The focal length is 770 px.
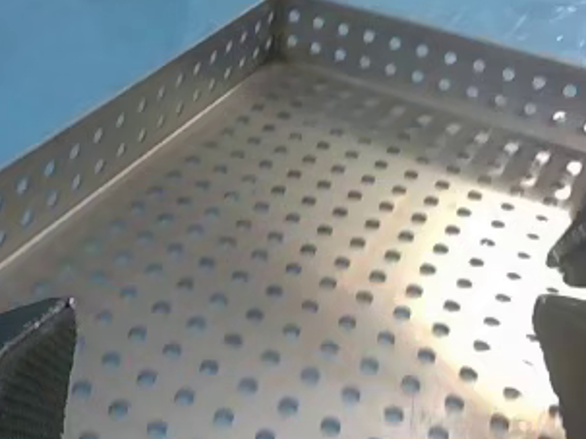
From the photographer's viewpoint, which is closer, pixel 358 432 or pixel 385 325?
pixel 358 432

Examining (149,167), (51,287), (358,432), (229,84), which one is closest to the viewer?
(358,432)

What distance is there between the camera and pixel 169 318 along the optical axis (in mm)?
271

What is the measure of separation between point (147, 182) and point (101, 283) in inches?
2.72

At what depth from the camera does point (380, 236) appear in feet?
1.051

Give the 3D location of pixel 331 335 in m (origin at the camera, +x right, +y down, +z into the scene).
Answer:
(0.013, 0.042, 0.271)

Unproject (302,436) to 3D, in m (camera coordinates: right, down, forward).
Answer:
(0.003, 0.068, 0.235)

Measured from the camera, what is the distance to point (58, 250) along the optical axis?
295mm

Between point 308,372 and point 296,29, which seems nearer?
point 308,372

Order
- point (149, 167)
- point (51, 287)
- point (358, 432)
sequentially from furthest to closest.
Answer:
1. point (149, 167)
2. point (51, 287)
3. point (358, 432)

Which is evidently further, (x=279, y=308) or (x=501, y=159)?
(x=501, y=159)

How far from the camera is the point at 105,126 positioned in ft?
1.049

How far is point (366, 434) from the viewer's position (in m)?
0.238

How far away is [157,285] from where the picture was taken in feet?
0.934

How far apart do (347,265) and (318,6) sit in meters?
0.174

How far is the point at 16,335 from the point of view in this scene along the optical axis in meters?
0.082

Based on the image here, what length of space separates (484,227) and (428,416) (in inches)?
4.38

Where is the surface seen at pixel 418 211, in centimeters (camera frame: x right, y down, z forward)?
(5.4, -0.3, 33.6)

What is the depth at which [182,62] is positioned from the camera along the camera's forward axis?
35.7 centimetres

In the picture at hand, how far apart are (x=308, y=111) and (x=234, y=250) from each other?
0.389 ft

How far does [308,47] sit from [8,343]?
1.209 ft

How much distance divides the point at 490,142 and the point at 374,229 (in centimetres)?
9.5

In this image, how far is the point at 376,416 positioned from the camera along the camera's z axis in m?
0.244
